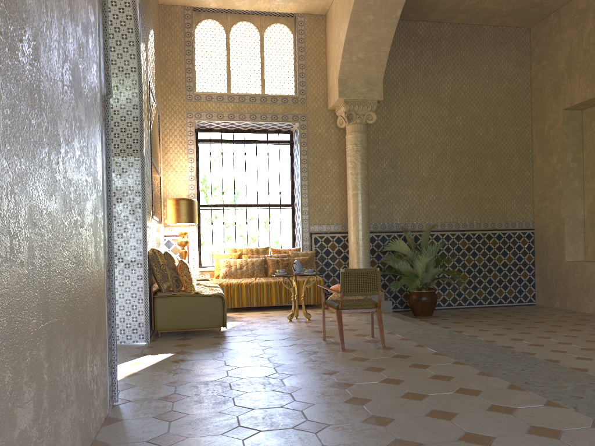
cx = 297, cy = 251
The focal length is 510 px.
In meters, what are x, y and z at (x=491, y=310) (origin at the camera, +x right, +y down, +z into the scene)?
(5.50, 1.66, 14.57)

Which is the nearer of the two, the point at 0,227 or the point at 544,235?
the point at 0,227

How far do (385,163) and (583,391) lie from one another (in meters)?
10.1

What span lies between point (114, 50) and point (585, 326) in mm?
11072

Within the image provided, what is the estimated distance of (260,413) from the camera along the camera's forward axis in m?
4.79

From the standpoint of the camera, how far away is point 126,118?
849cm

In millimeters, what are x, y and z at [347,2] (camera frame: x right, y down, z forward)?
(1184, -5939, 12258)

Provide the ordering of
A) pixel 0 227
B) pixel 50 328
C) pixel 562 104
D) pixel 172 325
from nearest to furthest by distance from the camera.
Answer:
pixel 0 227 → pixel 50 328 → pixel 172 325 → pixel 562 104

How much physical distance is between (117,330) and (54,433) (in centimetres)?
561

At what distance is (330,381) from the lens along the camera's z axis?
5883 mm

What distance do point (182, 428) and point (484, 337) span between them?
769 cm

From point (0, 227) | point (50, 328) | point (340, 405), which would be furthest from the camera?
point (340, 405)

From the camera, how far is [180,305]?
905cm

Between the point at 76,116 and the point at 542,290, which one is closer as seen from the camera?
the point at 76,116

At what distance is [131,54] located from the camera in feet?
27.3

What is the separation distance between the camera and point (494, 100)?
15.3 meters

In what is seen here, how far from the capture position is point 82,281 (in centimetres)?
393

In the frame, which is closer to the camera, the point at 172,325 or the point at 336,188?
the point at 172,325

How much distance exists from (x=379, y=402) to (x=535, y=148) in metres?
12.9

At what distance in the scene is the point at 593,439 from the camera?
3.97m

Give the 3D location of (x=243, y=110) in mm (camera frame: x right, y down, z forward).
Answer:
(-1449, -3822, 13871)

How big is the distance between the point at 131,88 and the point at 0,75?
257 inches

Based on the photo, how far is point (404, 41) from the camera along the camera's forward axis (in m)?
14.7
